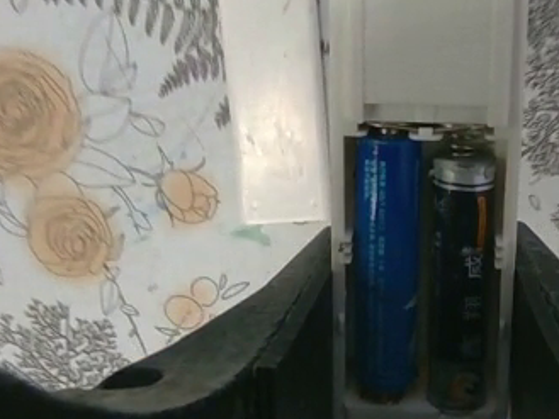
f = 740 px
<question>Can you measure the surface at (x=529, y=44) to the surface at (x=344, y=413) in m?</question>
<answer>0.14 m</answer>
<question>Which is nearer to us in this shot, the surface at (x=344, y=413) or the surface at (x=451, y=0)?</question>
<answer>The surface at (x=451, y=0)</answer>
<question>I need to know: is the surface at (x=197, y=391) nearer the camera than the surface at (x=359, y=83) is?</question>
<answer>Yes</answer>
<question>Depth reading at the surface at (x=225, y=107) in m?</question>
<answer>0.23 m</answer>
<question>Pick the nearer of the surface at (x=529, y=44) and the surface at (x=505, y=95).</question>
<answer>The surface at (x=505, y=95)</answer>
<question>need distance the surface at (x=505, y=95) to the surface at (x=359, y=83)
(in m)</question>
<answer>0.02 m</answer>
